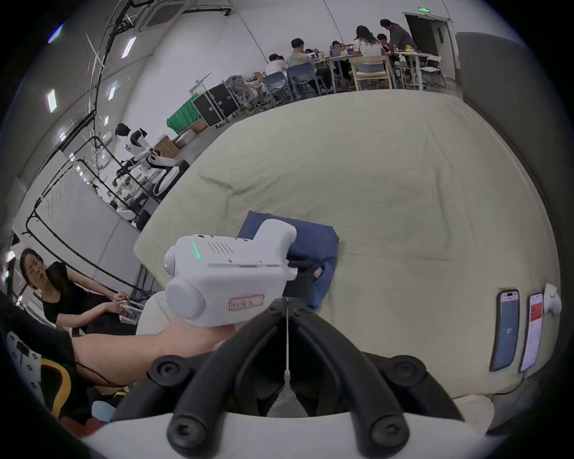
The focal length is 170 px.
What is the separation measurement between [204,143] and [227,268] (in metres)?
5.187

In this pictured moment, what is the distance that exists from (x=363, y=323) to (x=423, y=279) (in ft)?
0.427

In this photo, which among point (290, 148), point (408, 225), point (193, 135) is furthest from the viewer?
point (193, 135)

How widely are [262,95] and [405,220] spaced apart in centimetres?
422.0

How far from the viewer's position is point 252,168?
650 millimetres

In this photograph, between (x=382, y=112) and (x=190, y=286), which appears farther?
(x=382, y=112)

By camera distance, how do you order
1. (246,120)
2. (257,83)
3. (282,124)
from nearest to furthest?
1. (282,124)
2. (246,120)
3. (257,83)

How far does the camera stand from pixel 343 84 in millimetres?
2816

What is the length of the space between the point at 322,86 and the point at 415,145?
3.213 meters

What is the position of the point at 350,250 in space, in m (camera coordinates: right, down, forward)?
(0.122, 0.039, 0.313)

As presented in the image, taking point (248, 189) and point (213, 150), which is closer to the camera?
point (248, 189)

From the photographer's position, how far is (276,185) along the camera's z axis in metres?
0.520

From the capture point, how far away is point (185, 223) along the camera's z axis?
635 mm

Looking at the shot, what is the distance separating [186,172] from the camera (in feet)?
3.648

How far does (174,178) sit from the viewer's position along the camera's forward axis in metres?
2.107

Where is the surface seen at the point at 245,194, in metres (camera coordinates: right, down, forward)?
(-0.142, -0.120, 0.561)

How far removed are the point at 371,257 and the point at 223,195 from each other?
55.2 cm

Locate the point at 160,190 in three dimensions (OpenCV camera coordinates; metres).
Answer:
(-1.881, -0.584, 2.047)

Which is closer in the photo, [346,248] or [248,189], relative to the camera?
[346,248]

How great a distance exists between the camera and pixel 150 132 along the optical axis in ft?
18.848

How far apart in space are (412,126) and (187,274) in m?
0.763

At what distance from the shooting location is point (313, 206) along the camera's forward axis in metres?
0.413

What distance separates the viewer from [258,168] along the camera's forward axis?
2.068 ft
